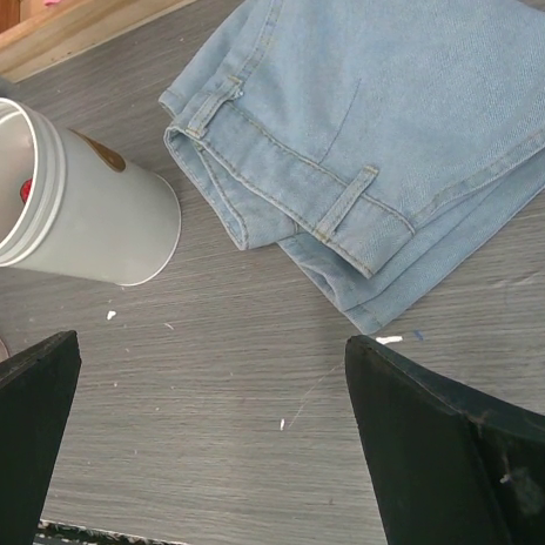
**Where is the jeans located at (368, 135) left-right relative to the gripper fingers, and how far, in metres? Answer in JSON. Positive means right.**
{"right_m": 0.105}

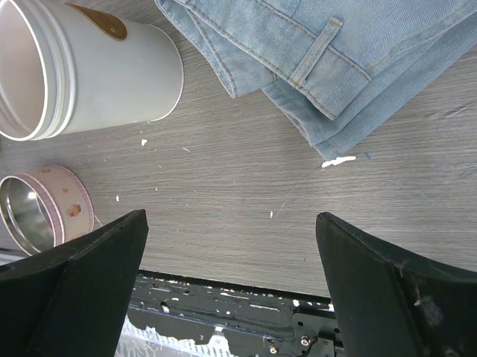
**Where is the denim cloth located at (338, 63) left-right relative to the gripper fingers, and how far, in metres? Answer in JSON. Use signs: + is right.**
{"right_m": 0.081}

